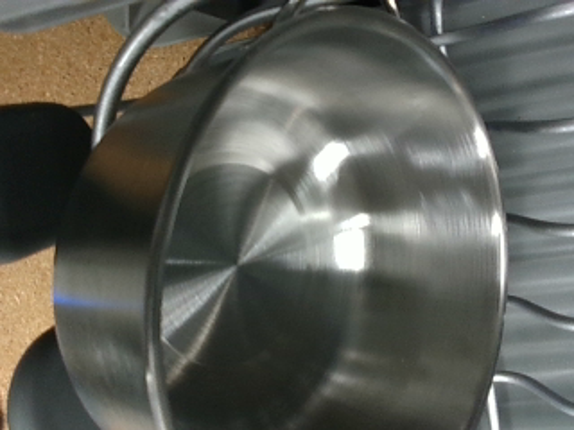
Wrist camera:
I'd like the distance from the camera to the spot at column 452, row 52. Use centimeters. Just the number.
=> 19.8
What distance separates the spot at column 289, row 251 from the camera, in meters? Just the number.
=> 0.176
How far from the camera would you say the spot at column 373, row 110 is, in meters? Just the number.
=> 0.157
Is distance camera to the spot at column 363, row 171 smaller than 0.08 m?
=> no
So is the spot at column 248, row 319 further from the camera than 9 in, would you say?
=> no
